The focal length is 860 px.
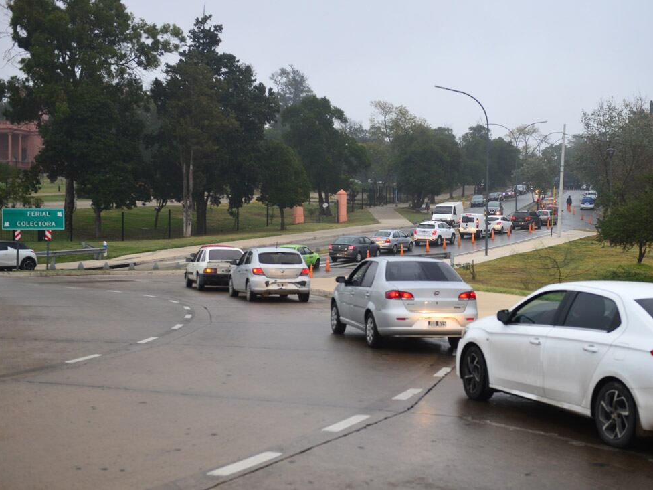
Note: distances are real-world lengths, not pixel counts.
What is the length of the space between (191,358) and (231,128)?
5567 centimetres

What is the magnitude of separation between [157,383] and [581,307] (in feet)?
18.5

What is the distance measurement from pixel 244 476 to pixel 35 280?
32.9 meters

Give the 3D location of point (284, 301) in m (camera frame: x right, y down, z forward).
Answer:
(-1.29, 1.72, 26.19)

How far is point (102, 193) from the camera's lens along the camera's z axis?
63607 mm

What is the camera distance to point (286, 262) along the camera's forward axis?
25.4 meters

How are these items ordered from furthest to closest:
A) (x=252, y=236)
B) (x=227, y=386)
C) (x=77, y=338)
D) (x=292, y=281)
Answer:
(x=252, y=236), (x=292, y=281), (x=77, y=338), (x=227, y=386)

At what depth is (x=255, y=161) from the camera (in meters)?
72.9

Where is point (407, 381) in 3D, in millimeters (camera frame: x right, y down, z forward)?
(1127, 1888, 11968)

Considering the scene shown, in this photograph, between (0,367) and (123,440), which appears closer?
(123,440)

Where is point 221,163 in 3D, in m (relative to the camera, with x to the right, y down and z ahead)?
(-8.62, -6.65, 70.63)

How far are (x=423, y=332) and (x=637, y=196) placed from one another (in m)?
37.2

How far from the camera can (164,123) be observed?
67572 mm

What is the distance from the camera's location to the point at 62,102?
63.5 meters

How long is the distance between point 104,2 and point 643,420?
217 feet

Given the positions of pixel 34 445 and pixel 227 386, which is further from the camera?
pixel 227 386

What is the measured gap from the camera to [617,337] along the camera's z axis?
813 cm

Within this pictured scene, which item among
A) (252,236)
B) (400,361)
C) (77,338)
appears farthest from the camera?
(252,236)

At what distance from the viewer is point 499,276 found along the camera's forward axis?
39275 mm

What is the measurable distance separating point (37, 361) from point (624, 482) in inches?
372

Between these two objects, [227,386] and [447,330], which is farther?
[447,330]

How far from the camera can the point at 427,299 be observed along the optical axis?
14889 mm

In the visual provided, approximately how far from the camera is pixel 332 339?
55.0 ft
